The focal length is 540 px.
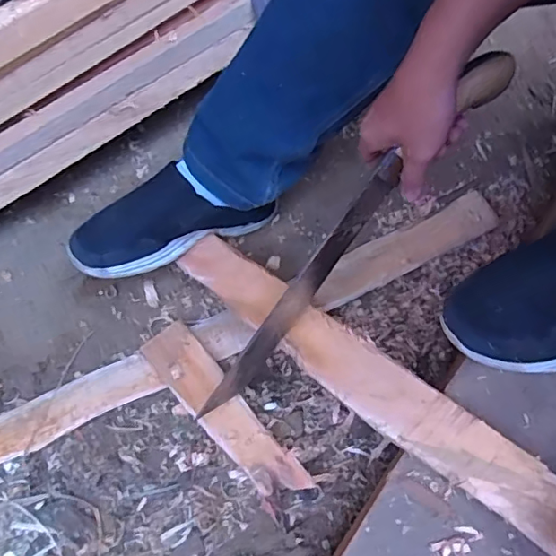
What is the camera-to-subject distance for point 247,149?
0.567m

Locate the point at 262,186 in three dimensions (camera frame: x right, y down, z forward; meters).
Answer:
(-0.017, -0.101, 0.597)

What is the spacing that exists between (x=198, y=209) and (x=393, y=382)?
0.294 metres

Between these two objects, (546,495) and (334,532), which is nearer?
(546,495)

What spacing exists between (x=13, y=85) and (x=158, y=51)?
151 mm

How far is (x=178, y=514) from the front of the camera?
0.629 metres

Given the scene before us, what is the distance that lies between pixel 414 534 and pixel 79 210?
1.731ft

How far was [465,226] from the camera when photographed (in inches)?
29.33

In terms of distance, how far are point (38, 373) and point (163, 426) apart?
0.557 ft

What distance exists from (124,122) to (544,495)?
0.551m

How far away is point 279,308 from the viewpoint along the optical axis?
0.519m

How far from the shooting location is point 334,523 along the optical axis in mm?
584

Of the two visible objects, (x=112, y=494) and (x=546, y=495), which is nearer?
(x=546, y=495)

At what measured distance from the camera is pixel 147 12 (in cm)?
56.0

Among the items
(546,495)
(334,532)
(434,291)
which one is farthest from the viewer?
(434,291)

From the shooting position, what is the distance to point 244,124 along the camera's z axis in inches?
21.43

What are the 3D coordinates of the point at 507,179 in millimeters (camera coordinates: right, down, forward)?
(330, -141, 775)

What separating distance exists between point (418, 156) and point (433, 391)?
206 millimetres

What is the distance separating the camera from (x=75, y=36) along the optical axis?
0.536m

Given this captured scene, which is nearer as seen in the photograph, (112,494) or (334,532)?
(334,532)

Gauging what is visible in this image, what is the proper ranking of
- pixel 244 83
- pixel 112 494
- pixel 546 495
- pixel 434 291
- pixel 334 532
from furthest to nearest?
pixel 434 291 → pixel 112 494 → pixel 334 532 → pixel 244 83 → pixel 546 495

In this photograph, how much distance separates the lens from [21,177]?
0.590 metres

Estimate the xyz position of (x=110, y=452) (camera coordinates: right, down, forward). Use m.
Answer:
(-0.209, 0.218, 0.675)
